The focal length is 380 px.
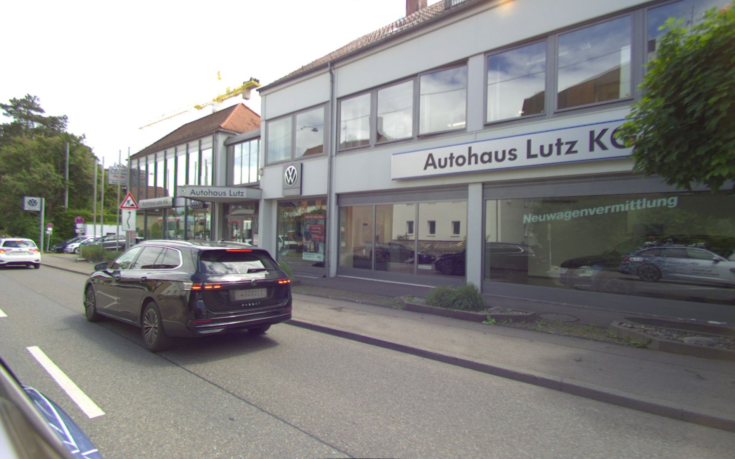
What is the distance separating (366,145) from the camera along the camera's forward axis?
12.3 meters

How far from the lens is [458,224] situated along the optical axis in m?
19.2

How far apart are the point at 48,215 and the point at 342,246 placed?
45.2 m

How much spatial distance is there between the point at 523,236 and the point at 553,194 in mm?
3530

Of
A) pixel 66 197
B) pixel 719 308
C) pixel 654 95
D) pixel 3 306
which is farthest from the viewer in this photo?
pixel 66 197

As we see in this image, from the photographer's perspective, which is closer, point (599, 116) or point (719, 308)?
point (719, 308)

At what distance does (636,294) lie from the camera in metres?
7.69

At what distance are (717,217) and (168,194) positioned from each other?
2384 centimetres

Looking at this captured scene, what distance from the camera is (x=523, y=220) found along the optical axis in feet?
57.0

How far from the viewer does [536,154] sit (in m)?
8.66

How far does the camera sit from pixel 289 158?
14.8 m

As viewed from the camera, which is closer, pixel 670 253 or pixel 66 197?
pixel 670 253

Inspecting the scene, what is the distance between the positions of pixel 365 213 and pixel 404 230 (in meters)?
3.00

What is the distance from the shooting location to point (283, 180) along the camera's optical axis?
1501 centimetres

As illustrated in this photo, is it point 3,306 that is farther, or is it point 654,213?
point 654,213

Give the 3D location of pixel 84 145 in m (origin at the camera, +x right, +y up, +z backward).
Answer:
(-33.60, 9.78, -46.22)

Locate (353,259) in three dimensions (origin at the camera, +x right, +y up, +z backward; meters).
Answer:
(-0.26, -1.04, -12.87)

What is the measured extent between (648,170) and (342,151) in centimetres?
852

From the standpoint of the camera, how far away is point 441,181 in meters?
10.8

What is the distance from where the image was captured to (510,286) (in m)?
9.44

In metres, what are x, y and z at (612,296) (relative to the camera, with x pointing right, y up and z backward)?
(5.23, -1.39, -7.97)

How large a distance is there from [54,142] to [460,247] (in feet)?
151

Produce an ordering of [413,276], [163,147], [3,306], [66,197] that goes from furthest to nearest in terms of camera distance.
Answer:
[66,197] → [163,147] → [413,276] → [3,306]
